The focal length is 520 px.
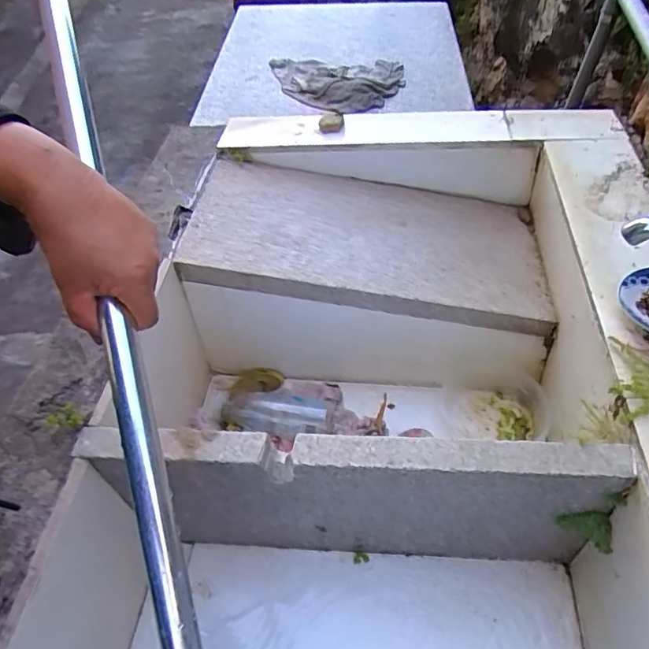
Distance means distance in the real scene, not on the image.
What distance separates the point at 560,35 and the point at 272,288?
3.268 feet

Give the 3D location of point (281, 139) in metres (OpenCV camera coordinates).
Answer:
(-0.070, -0.307, 0.876)

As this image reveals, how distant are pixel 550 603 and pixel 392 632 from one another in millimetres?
183

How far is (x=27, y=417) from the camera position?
0.518m

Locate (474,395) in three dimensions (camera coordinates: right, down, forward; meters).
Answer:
(0.228, 0.108, 0.774)

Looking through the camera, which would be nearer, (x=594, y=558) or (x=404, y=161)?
(x=594, y=558)

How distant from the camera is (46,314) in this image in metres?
1.788

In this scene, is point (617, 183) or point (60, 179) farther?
point (617, 183)

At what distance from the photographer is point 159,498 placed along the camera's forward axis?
0.353 metres

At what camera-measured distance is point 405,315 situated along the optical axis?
69.5cm

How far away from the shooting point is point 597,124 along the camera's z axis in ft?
2.538

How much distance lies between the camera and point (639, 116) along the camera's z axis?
0.736 meters

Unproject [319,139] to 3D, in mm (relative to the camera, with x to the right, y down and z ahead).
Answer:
(-7, -299, 845)

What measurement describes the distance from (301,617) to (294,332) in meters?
0.360

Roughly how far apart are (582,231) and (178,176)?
1.892 ft

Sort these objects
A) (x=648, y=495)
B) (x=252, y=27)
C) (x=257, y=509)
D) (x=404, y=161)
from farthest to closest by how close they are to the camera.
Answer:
(x=252, y=27) → (x=404, y=161) → (x=257, y=509) → (x=648, y=495)

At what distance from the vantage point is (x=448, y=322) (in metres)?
0.697

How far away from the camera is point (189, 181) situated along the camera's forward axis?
2.585 feet

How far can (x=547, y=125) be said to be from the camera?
0.791 meters

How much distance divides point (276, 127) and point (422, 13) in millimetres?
844

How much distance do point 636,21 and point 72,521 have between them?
0.930 meters

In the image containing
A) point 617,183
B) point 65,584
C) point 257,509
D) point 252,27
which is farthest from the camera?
point 252,27

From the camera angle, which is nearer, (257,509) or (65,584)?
(65,584)
